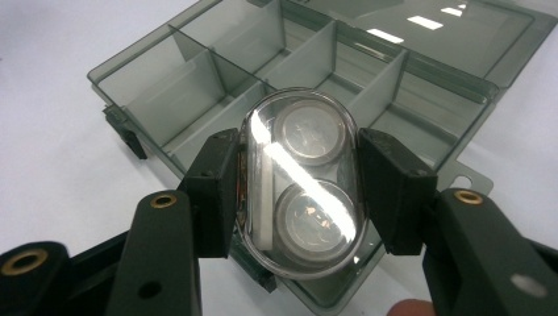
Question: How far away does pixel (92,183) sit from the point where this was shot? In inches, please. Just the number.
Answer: 7.3

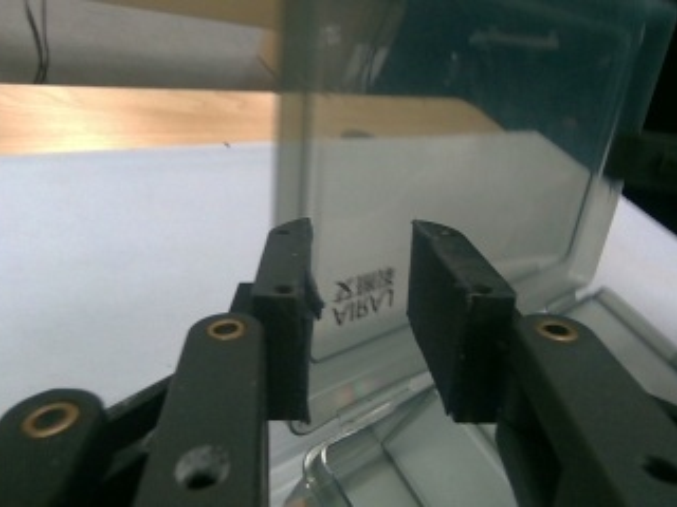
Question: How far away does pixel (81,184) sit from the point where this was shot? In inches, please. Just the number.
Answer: 8.4

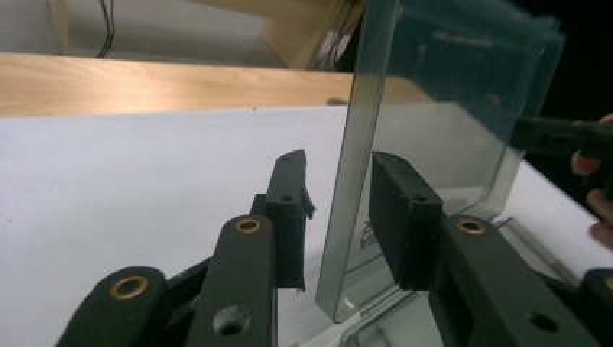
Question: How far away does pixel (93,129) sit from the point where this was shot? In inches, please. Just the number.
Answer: 7.7

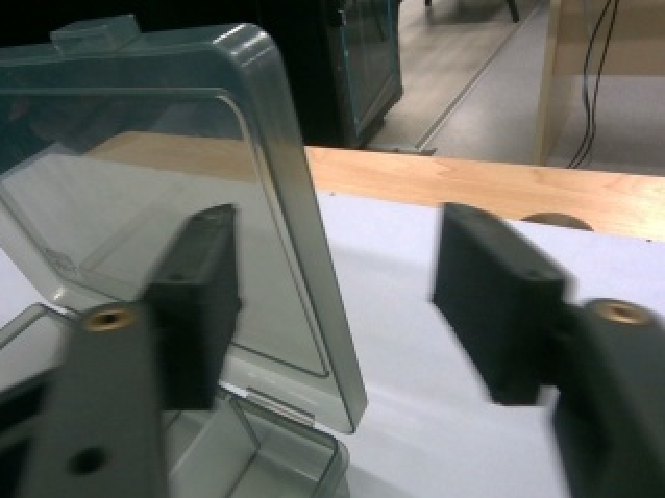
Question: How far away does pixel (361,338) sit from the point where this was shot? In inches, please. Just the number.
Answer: 9.4

